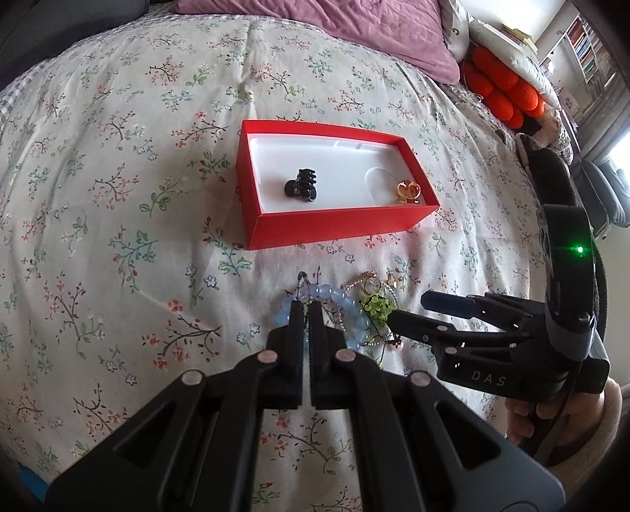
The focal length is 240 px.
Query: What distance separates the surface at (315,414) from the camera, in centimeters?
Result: ~15.1 cm
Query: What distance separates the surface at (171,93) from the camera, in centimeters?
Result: ~22.3 cm
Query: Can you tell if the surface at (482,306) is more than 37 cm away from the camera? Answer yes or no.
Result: no
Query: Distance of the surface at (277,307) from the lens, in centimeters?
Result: ~18.1 cm
